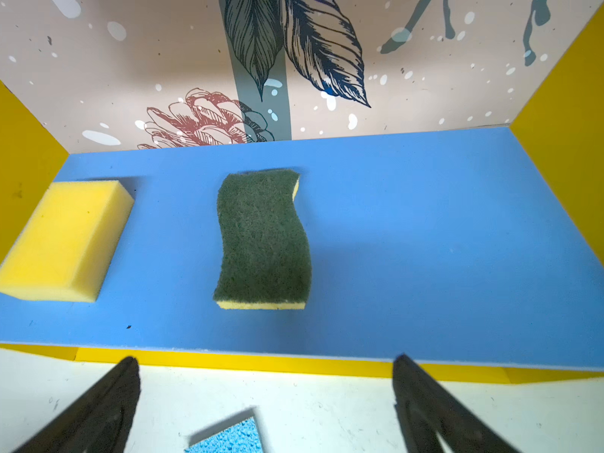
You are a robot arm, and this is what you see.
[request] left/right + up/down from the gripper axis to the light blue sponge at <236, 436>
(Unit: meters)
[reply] Left by 0.031 m and down by 0.204 m
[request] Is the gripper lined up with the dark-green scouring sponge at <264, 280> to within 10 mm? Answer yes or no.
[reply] No
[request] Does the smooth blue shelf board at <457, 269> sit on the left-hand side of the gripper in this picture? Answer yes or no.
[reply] No
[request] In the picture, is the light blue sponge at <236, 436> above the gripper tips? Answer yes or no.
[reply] No
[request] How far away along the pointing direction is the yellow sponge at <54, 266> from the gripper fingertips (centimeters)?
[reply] 9.9 cm
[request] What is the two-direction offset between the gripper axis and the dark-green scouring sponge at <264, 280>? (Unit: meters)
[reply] Left by 0.003 m and down by 0.027 m
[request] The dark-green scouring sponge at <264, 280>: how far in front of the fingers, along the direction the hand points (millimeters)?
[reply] 83 mm
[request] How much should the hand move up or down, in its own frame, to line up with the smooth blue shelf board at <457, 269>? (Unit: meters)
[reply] Down by 0.024 m
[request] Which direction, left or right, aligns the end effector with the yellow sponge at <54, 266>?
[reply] Left
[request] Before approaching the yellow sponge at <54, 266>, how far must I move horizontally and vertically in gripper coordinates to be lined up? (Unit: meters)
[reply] Left by 0.166 m and down by 0.028 m
